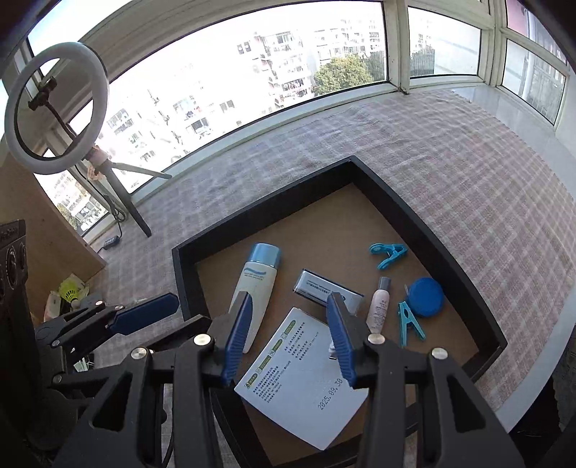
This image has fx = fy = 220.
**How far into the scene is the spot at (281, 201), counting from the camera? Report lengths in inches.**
12.7 inches

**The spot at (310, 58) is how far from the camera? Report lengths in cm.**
40.7 centimetres

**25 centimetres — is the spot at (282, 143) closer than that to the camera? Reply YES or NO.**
NO

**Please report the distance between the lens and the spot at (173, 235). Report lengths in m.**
0.387 metres

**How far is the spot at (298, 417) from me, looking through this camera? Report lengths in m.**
0.168 metres

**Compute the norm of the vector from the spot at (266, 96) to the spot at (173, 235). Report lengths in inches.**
15.1 inches

